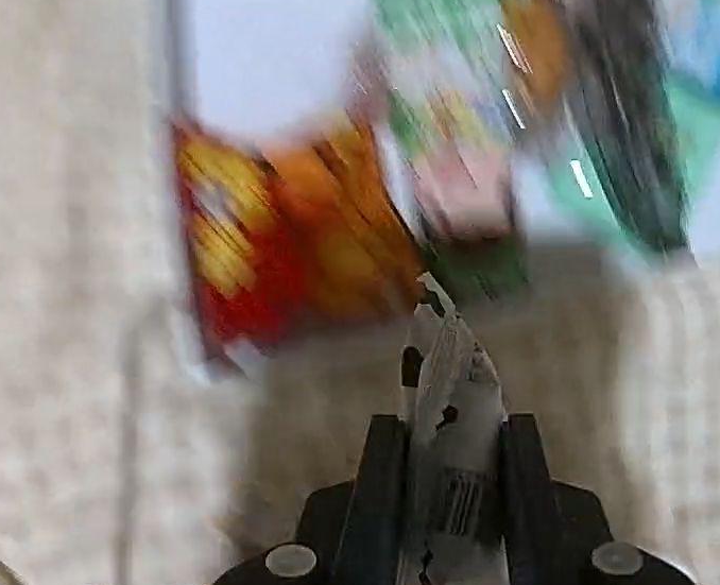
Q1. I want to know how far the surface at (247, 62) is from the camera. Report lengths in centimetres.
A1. 28

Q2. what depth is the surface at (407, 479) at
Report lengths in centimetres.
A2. 10

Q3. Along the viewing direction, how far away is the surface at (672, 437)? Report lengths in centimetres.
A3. 25

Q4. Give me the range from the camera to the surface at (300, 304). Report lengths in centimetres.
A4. 23

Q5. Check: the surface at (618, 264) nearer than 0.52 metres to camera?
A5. yep

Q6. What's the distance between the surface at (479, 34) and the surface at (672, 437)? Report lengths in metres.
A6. 0.18

